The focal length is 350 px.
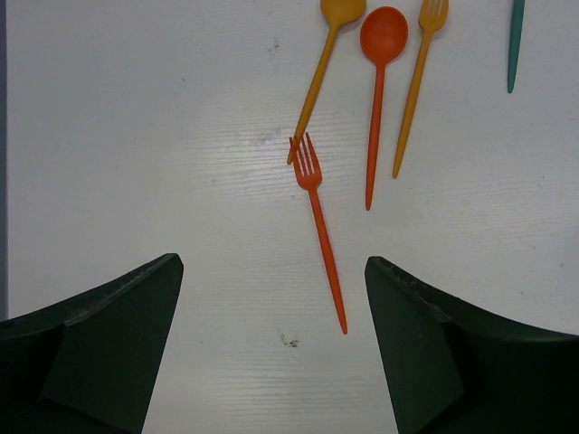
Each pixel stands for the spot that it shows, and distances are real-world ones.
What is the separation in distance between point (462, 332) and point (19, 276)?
41.0 centimetres

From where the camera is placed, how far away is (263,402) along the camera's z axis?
308mm

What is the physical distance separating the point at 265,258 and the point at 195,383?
0.427ft

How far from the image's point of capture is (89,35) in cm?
35.7

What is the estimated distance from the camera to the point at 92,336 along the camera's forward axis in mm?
84

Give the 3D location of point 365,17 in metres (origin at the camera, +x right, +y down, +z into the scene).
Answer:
(0.074, -0.188, 0.320)

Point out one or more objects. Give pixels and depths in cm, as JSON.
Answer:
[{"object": "orange fork", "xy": [418, 72], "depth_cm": 30.6}, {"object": "red spoon", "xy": [383, 34], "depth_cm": 30.4}, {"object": "red-orange fork", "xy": [318, 226], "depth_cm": 30.9}, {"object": "orange spoon", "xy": [326, 63], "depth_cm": 31.9}]

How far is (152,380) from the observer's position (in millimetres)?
121

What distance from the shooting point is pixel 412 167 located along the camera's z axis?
0.306 metres

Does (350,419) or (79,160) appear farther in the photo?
(79,160)

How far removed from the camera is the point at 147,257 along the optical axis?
1.088ft

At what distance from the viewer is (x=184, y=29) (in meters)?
0.343

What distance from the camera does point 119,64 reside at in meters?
0.350

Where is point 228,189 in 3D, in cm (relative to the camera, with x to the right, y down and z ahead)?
(-5.2, -3.1, 32.6)

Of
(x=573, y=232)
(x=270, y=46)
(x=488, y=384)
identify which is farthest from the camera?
(x=270, y=46)

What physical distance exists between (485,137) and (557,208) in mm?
82

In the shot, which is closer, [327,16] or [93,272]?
[327,16]

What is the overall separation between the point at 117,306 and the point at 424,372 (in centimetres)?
8.3
